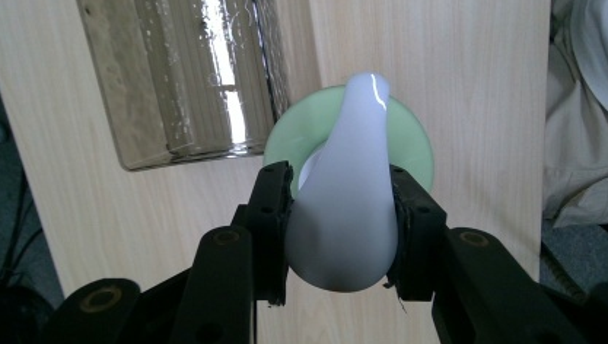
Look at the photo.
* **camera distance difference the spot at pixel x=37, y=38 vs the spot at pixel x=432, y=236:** 282 mm
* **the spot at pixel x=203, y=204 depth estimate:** 377 mm
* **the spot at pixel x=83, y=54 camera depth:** 355 mm
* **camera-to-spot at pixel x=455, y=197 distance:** 327 mm
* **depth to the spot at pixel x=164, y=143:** 358 mm
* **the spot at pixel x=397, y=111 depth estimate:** 150 mm
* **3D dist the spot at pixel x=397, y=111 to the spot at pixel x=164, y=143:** 290 mm
